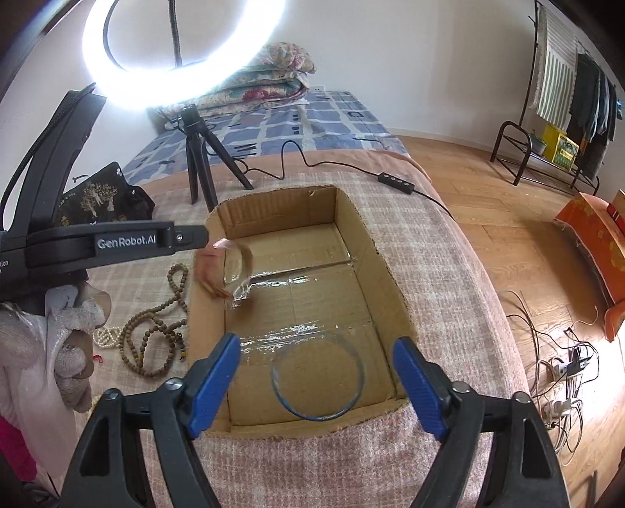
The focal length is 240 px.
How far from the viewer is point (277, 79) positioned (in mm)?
763

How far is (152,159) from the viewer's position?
0.636m

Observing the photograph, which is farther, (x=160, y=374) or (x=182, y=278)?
(x=182, y=278)

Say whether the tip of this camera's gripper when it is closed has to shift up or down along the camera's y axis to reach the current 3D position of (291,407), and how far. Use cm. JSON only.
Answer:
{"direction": "down", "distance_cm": 8.2}

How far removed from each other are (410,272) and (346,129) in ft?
1.912

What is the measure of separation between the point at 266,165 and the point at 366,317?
1.254 feet

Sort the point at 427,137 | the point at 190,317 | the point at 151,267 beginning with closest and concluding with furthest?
1. the point at 190,317
2. the point at 151,267
3. the point at 427,137

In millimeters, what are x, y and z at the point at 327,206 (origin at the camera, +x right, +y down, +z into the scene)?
(18, -86, 309)

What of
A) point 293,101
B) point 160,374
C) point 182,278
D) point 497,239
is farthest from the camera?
point 293,101

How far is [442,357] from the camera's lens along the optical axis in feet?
0.691

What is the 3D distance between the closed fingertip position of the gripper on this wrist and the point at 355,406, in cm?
10.4

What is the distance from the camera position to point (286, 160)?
1.553 feet

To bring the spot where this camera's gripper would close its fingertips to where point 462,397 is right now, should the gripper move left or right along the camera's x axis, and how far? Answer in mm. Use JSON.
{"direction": "right", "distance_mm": 50}

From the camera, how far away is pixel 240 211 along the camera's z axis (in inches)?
11.59

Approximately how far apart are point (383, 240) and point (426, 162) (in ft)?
3.811

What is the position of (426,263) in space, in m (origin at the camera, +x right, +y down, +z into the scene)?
(0.143, -0.010, 0.284)

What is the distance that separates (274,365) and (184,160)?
2.032ft

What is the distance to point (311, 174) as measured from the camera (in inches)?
16.93

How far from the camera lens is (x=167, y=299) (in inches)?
10.56

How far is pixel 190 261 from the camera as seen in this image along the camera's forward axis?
1.001ft

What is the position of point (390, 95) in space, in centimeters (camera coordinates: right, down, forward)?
(49.8, -115.3, 120.6)

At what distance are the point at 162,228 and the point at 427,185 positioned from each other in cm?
46.0

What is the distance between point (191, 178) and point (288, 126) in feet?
1.566

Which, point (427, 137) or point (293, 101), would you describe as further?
point (427, 137)

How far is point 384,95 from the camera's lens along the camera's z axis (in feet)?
3.964

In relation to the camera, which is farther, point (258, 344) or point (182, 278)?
point (182, 278)

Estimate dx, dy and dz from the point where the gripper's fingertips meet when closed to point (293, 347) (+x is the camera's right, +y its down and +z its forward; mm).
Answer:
(-21, 36, 93)
